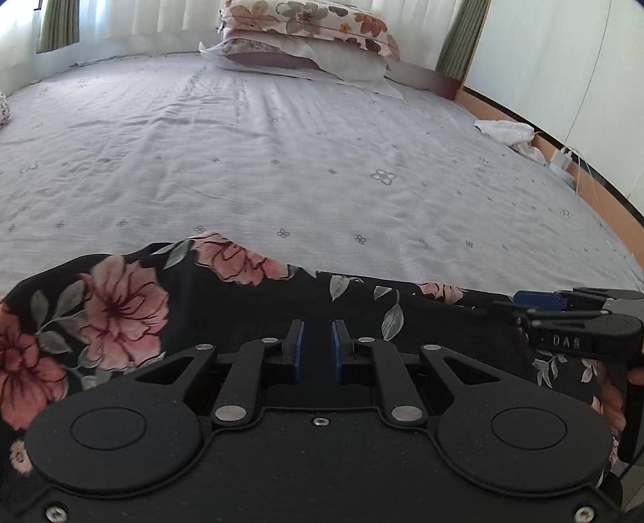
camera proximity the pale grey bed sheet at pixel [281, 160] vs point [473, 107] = the pale grey bed sheet at pixel [281, 160]
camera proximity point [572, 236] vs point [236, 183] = point [236, 183]
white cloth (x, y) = [509, 130]
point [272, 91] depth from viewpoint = 29.4 in
